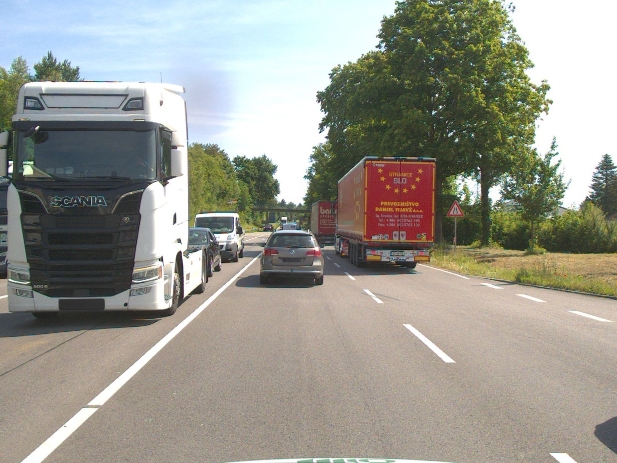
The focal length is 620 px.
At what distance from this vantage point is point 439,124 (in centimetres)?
3753

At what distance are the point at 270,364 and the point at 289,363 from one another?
22 cm

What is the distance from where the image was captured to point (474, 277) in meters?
20.5

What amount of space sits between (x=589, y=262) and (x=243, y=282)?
54.3 feet

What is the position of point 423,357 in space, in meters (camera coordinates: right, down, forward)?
(1.41, 1.47, 7.63)

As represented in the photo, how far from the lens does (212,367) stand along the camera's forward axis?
693 cm

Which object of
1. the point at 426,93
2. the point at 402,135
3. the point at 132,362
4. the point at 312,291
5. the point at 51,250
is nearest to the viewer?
the point at 132,362

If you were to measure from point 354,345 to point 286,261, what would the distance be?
7861 millimetres

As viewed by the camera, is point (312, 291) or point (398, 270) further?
point (398, 270)

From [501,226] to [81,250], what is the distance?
46997 mm

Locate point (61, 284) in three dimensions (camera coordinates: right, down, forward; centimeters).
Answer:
(-378, 77, 955)

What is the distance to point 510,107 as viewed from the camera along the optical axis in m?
39.1

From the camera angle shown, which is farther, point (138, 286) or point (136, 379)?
point (138, 286)

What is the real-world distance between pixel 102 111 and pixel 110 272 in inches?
93.3

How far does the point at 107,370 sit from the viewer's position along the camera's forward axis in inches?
263

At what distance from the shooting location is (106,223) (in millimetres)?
9474

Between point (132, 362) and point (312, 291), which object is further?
point (312, 291)

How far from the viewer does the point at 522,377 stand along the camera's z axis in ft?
22.2

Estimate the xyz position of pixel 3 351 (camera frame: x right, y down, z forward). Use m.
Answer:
(-3.79, 1.42, 7.77)

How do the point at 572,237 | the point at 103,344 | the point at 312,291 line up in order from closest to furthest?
the point at 103,344 → the point at 312,291 → the point at 572,237

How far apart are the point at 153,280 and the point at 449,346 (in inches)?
180

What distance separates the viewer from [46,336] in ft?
28.9

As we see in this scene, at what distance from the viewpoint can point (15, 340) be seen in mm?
8678
